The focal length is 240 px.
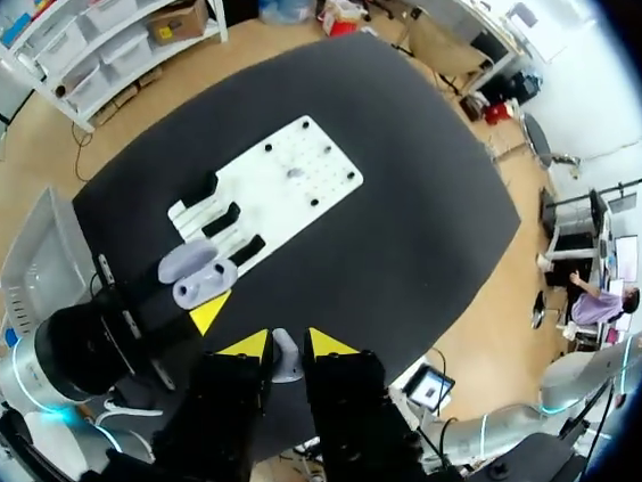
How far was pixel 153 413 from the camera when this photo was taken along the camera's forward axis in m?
0.279

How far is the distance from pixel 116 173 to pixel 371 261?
499mm

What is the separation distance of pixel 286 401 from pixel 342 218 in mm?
327

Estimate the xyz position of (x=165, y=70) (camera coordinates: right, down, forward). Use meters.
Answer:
(-1.008, -1.181, 1.062)

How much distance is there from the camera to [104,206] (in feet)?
1.015

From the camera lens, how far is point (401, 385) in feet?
2.743

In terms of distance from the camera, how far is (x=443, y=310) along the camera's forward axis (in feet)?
1.364

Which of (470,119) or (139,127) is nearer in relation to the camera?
(139,127)

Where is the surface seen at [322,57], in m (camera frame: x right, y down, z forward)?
(0.015, -0.408, 0.423)

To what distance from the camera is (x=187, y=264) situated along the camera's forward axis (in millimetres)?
144

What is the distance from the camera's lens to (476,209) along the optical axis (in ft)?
1.492

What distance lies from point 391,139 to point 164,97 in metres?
1.431

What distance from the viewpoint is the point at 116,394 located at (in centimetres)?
27.0

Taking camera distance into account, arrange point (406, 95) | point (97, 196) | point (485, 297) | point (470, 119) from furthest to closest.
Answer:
point (470, 119) > point (485, 297) > point (406, 95) > point (97, 196)

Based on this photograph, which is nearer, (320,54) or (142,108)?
(320,54)

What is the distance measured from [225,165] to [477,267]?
1.755 ft

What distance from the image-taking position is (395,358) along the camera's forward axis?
390 millimetres

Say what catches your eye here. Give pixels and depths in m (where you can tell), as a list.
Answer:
- grey box (32, 266)
- small lavender earbud (285, 359)
- case (199, 274): 0.151 m
